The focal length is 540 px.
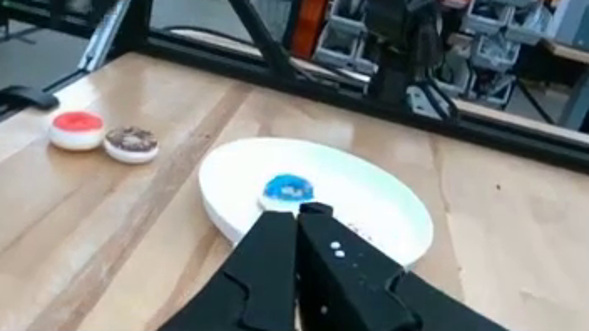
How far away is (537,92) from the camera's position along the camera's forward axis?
326.2 centimetres

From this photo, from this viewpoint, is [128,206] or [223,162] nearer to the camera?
[128,206]

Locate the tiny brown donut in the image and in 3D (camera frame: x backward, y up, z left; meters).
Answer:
[131, 142], at (-0.475, 0.020, 0.146)

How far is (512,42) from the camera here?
6.936 ft

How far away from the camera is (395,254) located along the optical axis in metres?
0.43

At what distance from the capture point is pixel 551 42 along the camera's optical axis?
2.11 meters

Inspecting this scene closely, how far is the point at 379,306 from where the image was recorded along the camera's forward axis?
6.6cm

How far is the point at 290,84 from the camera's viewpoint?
0.73 m

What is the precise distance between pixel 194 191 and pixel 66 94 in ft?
0.70

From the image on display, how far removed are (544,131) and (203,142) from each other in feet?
1.65

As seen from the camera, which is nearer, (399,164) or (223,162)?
(223,162)

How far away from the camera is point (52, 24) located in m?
0.75

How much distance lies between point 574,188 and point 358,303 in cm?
67.7

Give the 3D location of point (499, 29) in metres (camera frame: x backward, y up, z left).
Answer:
(-2.083, 0.513, -0.759)

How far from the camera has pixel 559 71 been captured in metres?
2.30

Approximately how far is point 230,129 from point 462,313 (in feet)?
1.74

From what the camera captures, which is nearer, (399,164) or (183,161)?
(183,161)

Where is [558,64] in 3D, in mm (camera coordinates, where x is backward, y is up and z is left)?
(-2287, 414, -1059)
